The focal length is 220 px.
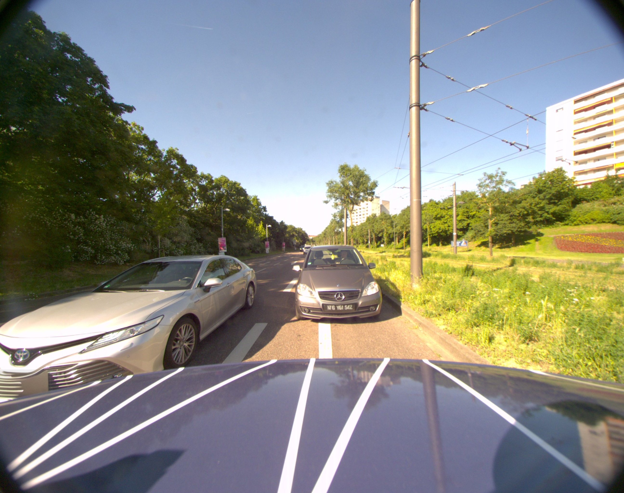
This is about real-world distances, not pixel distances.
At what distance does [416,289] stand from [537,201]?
45.3 meters

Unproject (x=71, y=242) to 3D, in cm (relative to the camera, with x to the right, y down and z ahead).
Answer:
(-1472, -39, 1334)

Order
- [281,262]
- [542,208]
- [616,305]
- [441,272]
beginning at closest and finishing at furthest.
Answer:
[616,305] → [441,272] → [281,262] → [542,208]

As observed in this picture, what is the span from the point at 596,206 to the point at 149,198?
60628 mm

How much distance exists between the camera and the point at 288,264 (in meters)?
21.5

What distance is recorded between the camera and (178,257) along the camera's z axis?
2010 centimetres

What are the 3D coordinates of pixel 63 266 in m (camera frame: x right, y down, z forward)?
(-13.39, 0.93, 11.76)

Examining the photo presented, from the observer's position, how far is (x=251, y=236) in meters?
41.0

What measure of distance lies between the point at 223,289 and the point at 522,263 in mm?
18363

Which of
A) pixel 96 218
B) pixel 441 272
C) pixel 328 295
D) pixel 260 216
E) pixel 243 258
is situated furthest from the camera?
pixel 260 216

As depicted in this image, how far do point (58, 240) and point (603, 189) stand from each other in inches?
2624

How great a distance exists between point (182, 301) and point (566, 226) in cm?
5321

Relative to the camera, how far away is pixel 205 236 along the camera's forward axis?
29.3 metres

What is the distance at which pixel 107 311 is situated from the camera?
281cm

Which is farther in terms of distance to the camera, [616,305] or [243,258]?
[243,258]

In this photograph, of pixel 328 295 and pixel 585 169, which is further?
pixel 585 169

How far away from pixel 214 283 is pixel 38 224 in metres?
15.7

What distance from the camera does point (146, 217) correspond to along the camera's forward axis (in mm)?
20222

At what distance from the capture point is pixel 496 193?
17.8 m

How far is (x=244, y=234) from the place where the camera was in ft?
133

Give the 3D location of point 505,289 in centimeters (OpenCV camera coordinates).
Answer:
(511, 108, 583)

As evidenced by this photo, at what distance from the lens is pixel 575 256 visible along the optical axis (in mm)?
25128

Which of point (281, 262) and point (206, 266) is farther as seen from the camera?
point (281, 262)
